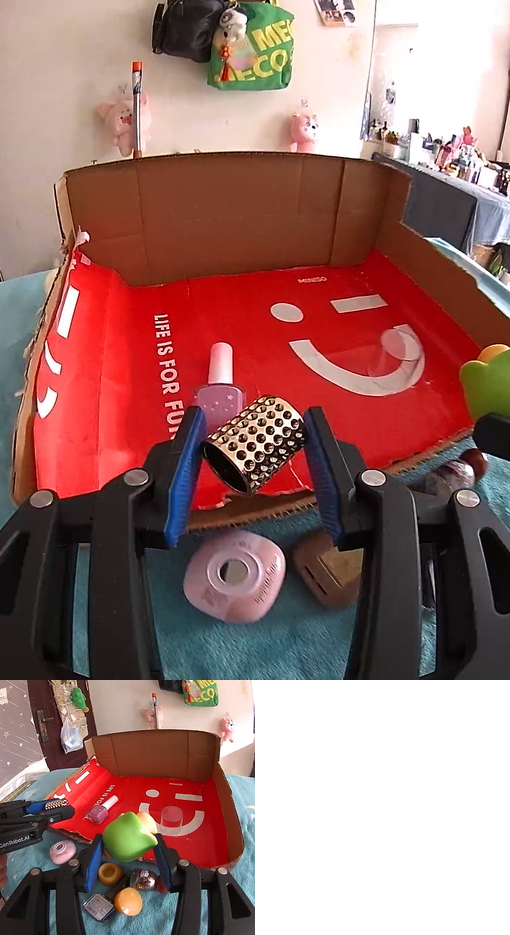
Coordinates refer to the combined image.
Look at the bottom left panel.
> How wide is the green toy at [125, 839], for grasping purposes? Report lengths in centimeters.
4.5 centimeters
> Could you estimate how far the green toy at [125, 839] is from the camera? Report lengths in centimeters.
9.9 centimeters
